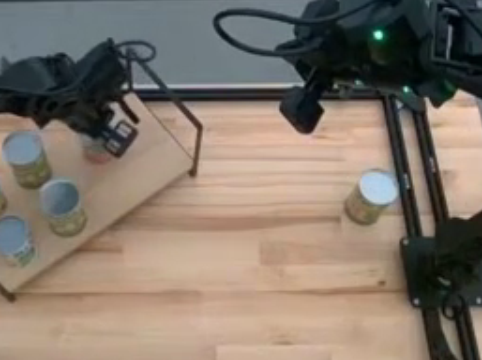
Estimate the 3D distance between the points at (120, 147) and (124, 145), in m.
0.007
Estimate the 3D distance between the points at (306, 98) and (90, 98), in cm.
37.7
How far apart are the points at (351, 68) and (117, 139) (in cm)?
42.5
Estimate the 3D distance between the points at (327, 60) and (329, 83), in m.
0.066
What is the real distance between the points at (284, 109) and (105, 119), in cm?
39.1
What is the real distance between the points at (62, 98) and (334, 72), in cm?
35.9
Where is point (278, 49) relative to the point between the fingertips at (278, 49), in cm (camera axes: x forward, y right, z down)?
-1.0, -0.2, 0.2
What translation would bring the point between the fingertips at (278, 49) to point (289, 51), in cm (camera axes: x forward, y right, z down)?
-3.1, 0.8, 0.9
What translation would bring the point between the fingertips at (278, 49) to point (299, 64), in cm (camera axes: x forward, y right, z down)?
-7.0, 1.0, 3.3
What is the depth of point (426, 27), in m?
0.547
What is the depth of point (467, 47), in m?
0.549
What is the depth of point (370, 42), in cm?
55.8
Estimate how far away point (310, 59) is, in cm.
62.0
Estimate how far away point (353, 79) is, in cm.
64.3
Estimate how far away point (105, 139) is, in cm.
95.5
